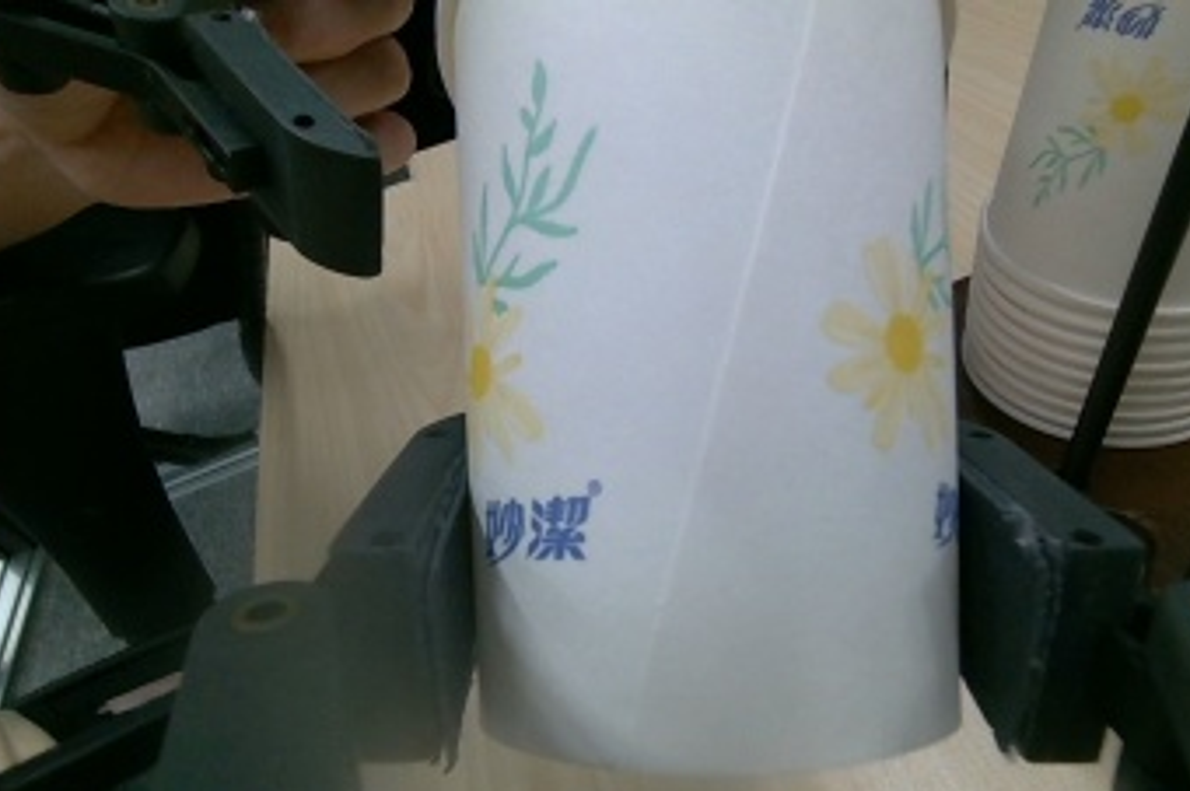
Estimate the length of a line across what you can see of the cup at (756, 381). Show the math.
True size ≈ 4.4 cm
Opposite edges: (470, 391), (953, 375)
Size in the image = √((953 − 470)² + (391 − 375)²) = 483 px
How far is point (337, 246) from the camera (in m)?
0.112
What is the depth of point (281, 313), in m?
0.353
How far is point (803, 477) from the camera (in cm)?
6.0
